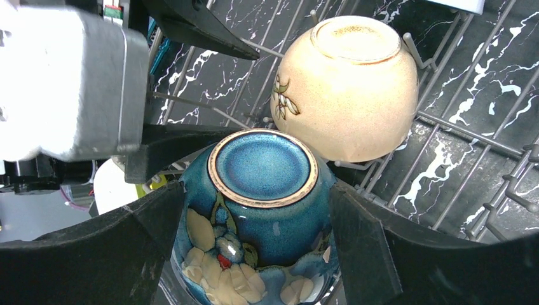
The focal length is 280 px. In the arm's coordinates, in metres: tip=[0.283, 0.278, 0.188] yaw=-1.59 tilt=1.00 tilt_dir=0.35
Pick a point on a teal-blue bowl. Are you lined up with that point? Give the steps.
Teal-blue bowl: at (260, 190)
Spot straight below the gripper: (255, 187)
Error right in the picture: about 0.008 m
Error up in the picture: about 0.000 m
Picture right, in the arm's axes = (cos(yaw), sin(yaw)) = (cos(-1.59), sin(-1.59)) = (-0.019, -1.000)
Picture up, in the arm's axes = (-sin(yaw), cos(yaw)) = (1.000, -0.019)
Move = error right * picture right + error up * picture up = 0.008 * (-0.019, -1.000) + 0.000 * (1.000, -0.019) = (0.000, -0.008) m
New position = tip + move = (0.283, 0.278) + (0.000, -0.008) = (0.283, 0.270) m
Distance to move = sqrt(0.000^2 + (-0.008)^2) = 0.008 m
Lined up (within 0.02 m)? 0.008 < 0.02, so yes
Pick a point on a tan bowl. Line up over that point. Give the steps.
Tan bowl: at (346, 89)
Spot straight below the gripper: (255, 187)
Error right in the picture: about 0.040 m
Error up in the picture: about 0.059 m
Picture right, in the arm's axes = (cos(yaw), sin(yaw)) = (cos(-1.59), sin(-1.59)) = (-0.019, -1.000)
Picture up, in the arm's axes = (-sin(yaw), cos(yaw)) = (1.000, -0.019)
Move = error right * picture right + error up * picture up = 0.040 * (-0.019, -1.000) + 0.059 * (1.000, -0.019) = (0.058, -0.041) m
New position = tip + move = (0.283, 0.278) + (0.058, -0.041) = (0.341, 0.237) m
Distance to move = sqrt(0.058^2 + (-0.041)^2) = 0.071 m
Lined up to begin with (within 0.02 m)? 0.071 >= 0.02, so no
